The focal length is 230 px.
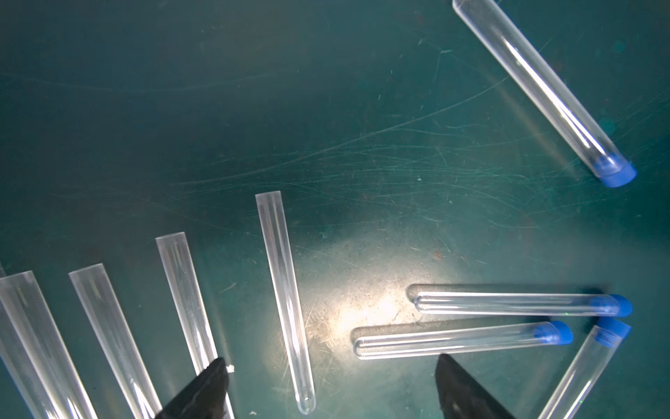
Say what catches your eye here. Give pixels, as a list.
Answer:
- clear unstoppered test tube (284,290)

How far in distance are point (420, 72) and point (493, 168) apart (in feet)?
0.253

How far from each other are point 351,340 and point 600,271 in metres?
0.196

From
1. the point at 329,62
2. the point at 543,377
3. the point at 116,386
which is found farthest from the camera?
the point at 543,377

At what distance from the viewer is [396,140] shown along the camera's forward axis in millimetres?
150

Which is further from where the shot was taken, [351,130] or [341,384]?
[341,384]

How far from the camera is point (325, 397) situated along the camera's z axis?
179mm

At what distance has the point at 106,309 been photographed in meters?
0.154

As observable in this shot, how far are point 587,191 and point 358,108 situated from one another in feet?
0.563

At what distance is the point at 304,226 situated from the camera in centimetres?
15.5

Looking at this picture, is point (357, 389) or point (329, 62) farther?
point (357, 389)

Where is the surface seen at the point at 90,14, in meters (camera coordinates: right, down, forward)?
(-0.131, -0.105, 0.127)

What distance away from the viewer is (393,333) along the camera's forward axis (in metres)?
0.173

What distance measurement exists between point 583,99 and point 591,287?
5.11 inches

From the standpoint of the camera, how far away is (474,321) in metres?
0.177

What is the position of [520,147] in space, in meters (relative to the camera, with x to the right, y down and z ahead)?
(0.126, -0.045, 0.157)

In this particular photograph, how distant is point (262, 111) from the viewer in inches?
5.57

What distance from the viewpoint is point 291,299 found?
0.534 ft
